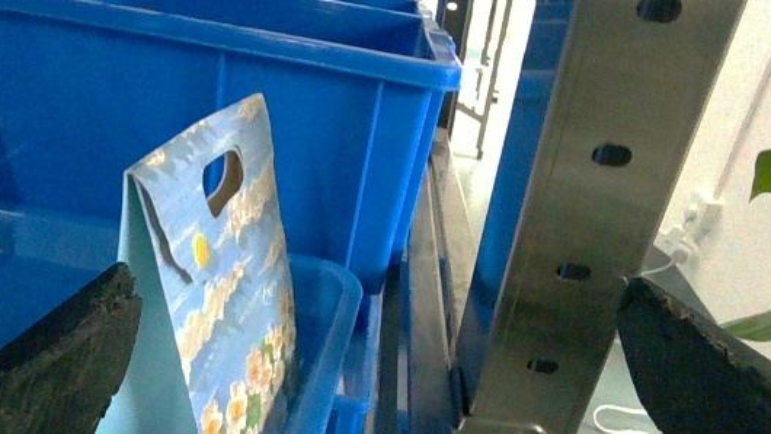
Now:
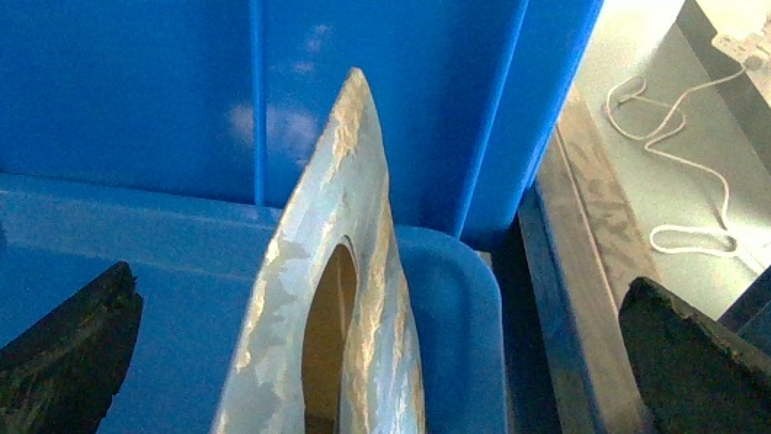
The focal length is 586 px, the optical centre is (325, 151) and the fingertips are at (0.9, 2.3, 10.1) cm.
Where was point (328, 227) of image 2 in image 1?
[226, 137]
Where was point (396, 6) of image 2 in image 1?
[308, 100]
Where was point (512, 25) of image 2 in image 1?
[373, 114]
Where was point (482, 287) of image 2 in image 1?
[350, 286]
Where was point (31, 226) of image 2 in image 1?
[36, 242]
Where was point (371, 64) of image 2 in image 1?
[294, 139]
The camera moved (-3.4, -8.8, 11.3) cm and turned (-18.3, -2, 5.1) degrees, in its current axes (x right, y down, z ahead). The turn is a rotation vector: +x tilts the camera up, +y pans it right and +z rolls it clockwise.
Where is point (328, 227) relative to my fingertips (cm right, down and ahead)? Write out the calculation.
Match in image 1: (226, 137)
Lens distortion: small
Corrected for the turn = (226, 137) rotated by (18.3, 2, -5.1) degrees = (232, -49)
Disparity in y = -49 − 227 = -276 px
Pixels from centre = -49 − 151 = -200 px
Depth = (focal length × move down − pixels from centre × move ahead) / disparity = (586 × (-8.8) − (-200) × 11.3) / (-276) = (-5156.8 − (-2260)) / (-276) = -2896.8 / (-276) = 10.5 cm
Right of the camera = (x − centre x) × depth / focal length = (328 − 325) × 10.5 / 586 = 0.1 cm
Down from the camera = (y − centre y) × depth / focal length = (227 − 151) × 10.5 / 586 = 1.4 cm
Offset = (right, down, depth) − fingertips = (0.1, 1.4, 10.5) − (0.9, 2.3, 10.1) = (-0.8, -0.9, 0.4) cm
Between the fingers? maybe
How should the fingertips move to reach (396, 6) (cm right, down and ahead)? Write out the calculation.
Match in image 1: (308, 100)
Lens distortion: small
Corrected for the turn = (308, 100) rotated by (18.3, 2, -5.1) degrees = (314, -100)
Disparity in y = -100 − 6 = -106 px
Pixels from centre = -100 − 151 = -251 px
Depth = (focal length × move down − pixels from centre × move ahead) / disparity = (586 × (-8.8) − (-251) × 11.3) / (-106) = (-5156.8 − (-2836.3)) / (-106) = -2320.5 / (-106) = 21.9 cm
Right of the camera = (x − centre x) × depth / focal length = (396 − 325) × 21.9 / 586 = 2.7 cm
Down from the camera = (y − centre y) × depth / focal length = (6 − 151) × 21.9 / 586 = -5.4 cm
Offset = (right, down, depth) − fingertips = (2.7, -5.4, 21.9) − (0.9, 2.3, 10.1) = (1.8, -7.7, 11.8) cm
Between the fingers? no
